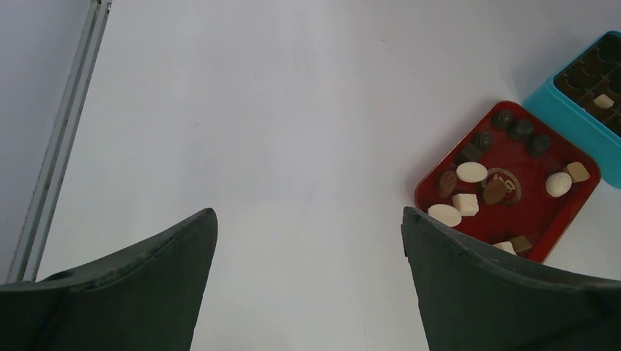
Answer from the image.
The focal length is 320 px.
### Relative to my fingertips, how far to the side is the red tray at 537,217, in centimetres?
29.8 centimetres right

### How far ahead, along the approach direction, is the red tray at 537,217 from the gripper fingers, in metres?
0.137 metres

